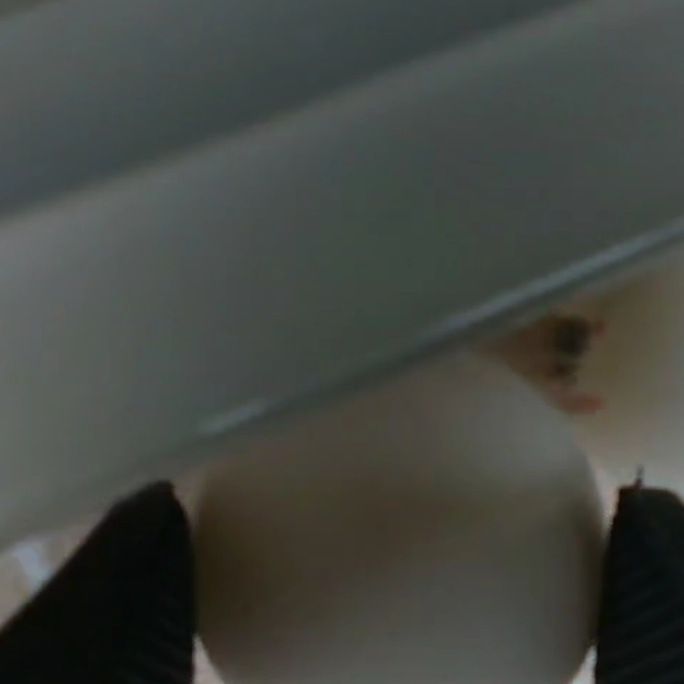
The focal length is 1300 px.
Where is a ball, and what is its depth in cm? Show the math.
Pixel: (400, 524)
Opposite edges: (215, 666), (597, 500)
Size in the image = √((597 - 215)² + (666 - 500)²) = 417 px
Physical size ≈ 3.6 cm
Distance = focal length × physical size / size in the image = 1300 × 3.6 / 417 = 11.2 cm
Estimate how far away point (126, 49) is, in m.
0.16
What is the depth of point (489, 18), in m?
0.17
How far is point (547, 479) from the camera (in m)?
0.11
